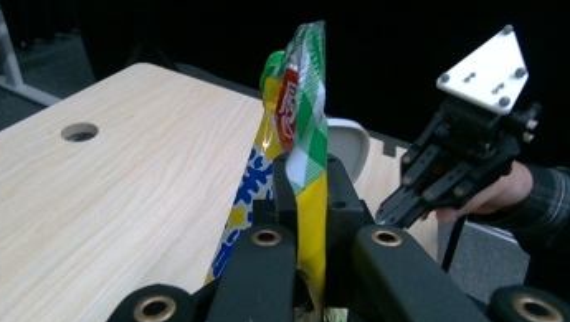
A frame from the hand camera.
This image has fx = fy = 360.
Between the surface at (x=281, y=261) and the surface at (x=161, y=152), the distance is 48 cm.
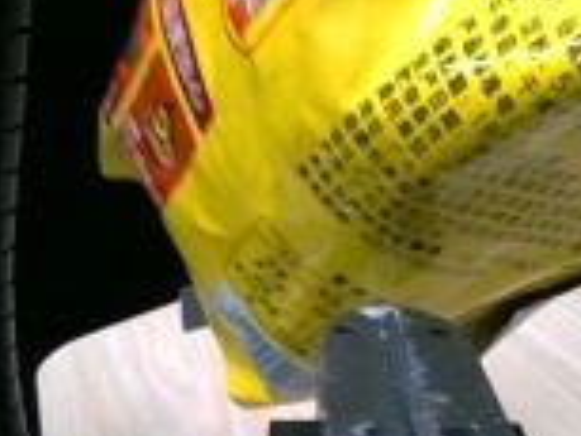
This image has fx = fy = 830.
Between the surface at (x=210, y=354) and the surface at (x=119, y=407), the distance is 5 cm.
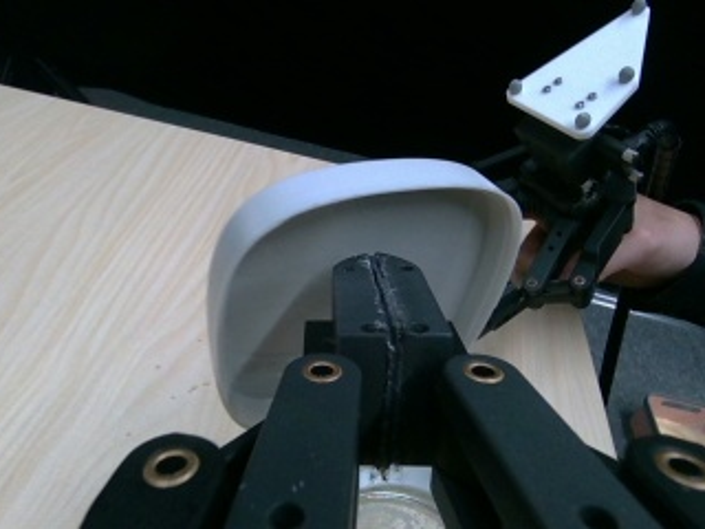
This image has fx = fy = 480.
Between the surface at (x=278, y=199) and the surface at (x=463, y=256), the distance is 5 cm.
